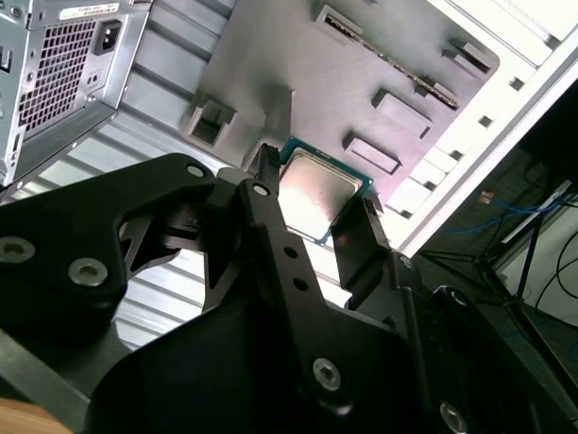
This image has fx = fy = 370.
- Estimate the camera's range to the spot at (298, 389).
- ~61 mm
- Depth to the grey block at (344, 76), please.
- ~327 mm
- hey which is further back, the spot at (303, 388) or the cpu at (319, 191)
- the cpu at (319, 191)
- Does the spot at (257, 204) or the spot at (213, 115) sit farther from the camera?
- the spot at (213, 115)
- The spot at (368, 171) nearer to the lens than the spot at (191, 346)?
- no
